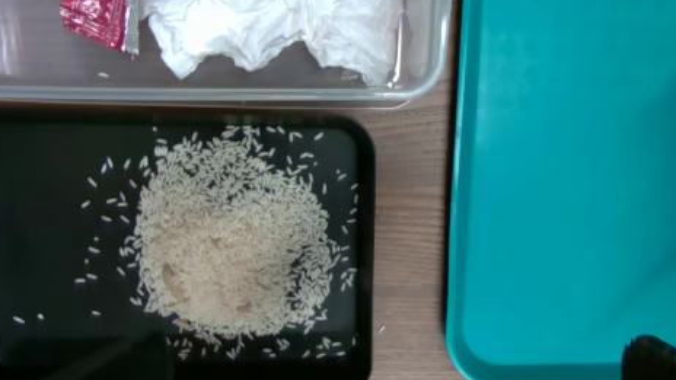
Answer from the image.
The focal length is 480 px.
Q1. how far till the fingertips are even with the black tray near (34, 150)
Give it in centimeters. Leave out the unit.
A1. 21.2

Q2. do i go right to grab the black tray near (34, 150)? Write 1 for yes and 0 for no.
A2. 0

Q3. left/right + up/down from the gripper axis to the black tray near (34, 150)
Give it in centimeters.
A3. 23.6 to the left; 4.0 down

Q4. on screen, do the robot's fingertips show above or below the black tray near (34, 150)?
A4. below

